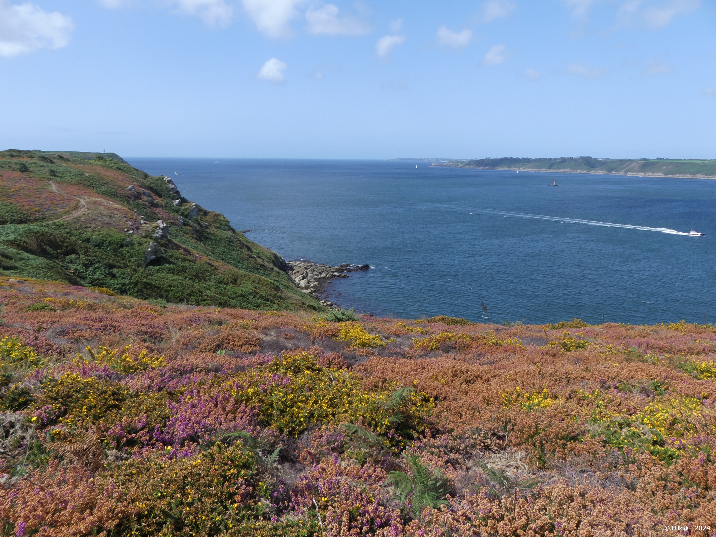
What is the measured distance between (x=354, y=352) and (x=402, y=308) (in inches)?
1523

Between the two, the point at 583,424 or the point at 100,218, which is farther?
the point at 100,218

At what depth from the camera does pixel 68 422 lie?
5.89 m

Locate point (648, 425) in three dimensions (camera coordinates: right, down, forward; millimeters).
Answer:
(5179, 2798, 6586)

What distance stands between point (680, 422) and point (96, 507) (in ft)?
29.4

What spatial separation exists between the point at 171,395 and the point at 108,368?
69.6 inches

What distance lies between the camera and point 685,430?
6.30 metres

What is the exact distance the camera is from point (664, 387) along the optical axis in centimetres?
902

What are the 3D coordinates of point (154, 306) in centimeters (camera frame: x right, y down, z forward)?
(-1050, 198, 1903)

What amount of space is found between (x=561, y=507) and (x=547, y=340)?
13.9m

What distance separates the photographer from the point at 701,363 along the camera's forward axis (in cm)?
1068

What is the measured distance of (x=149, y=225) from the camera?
40969 mm

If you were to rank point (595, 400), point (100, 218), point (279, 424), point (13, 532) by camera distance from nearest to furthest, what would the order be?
point (13, 532), point (279, 424), point (595, 400), point (100, 218)

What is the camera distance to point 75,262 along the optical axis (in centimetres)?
3072

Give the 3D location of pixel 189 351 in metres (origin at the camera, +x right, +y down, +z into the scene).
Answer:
(-4.70, 2.31, 10.29)

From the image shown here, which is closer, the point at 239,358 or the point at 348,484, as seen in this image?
the point at 348,484

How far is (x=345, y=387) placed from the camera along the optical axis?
27.7ft

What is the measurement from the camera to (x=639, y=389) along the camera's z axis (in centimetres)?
888

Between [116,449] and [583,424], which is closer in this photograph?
[116,449]

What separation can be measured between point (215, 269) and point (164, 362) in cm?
3160

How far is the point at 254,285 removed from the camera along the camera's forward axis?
37.2 metres

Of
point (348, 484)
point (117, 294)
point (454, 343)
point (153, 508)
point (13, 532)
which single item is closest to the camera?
point (13, 532)

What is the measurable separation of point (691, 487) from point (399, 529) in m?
3.90
